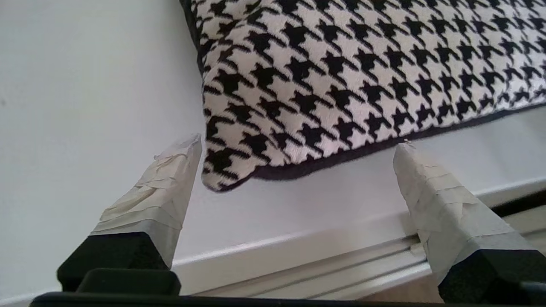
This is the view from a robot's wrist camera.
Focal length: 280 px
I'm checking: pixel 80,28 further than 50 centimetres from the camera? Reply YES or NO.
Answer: NO
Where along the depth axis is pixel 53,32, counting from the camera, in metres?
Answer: About 0.23 metres
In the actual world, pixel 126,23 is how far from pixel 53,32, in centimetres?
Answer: About 6 centimetres
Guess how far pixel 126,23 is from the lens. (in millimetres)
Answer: About 251 millimetres
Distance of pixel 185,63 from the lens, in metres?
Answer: About 0.25 metres
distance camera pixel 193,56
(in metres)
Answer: About 0.26 metres
